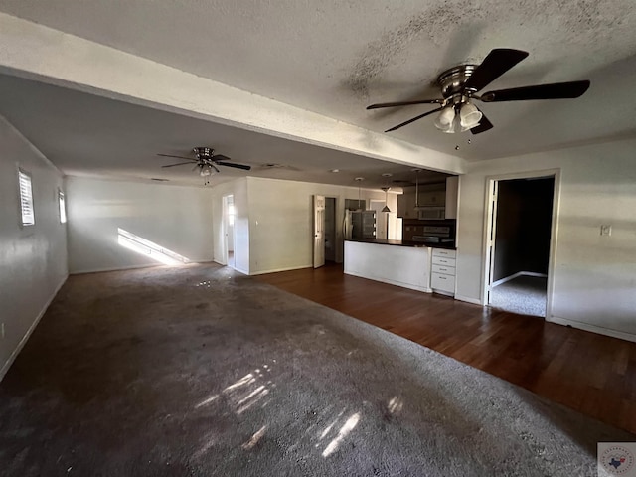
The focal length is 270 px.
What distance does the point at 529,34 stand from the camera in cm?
143

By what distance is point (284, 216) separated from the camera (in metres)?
6.87

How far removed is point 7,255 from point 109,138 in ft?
5.20

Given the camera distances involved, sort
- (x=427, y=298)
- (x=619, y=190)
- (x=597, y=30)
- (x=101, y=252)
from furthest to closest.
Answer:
(x=101, y=252) > (x=427, y=298) > (x=619, y=190) > (x=597, y=30)

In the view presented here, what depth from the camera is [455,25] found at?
4.48 ft

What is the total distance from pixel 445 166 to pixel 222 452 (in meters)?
4.17

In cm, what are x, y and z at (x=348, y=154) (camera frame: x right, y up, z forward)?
(43, 119, 384)

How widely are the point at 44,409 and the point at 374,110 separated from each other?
3.37 meters

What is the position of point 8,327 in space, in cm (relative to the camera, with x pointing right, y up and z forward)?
(-280, -81, 245)

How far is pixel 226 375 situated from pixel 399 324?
7.02 ft

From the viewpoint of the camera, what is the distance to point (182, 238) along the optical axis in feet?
25.2

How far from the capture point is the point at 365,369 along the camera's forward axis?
2.40 m

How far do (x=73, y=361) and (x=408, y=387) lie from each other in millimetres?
3047

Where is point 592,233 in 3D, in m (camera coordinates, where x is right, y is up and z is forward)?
(3.34, 0.07, 3.29)

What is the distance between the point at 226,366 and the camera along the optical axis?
8.14 ft

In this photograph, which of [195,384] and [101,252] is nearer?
[195,384]

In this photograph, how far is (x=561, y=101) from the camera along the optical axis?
217cm

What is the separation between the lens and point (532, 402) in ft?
6.53

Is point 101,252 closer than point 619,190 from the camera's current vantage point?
No

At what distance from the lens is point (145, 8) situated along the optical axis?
126 centimetres

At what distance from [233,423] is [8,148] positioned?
339 centimetres

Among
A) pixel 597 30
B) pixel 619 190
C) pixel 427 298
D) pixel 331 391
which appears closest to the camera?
pixel 597 30

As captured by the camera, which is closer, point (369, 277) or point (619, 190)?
point (619, 190)
